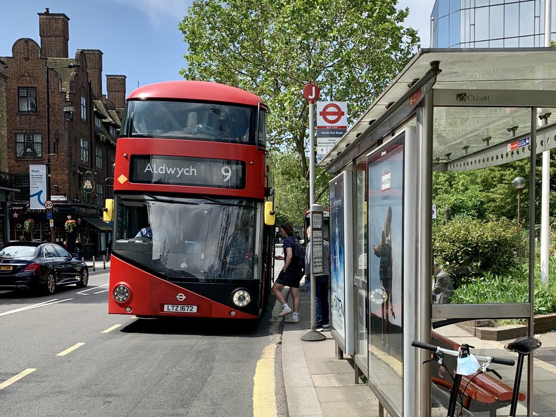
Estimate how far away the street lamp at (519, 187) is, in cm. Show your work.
Opposite edges: (518, 176), (518, 228)
Physical span ≈ 38.9 cm
Span in the image = 228 - 176 = 52 px
Focal length ≈ 610 px
Distance = focal length * physical span / span in the image = 610 * 38.9 / 52 = 456.3 cm
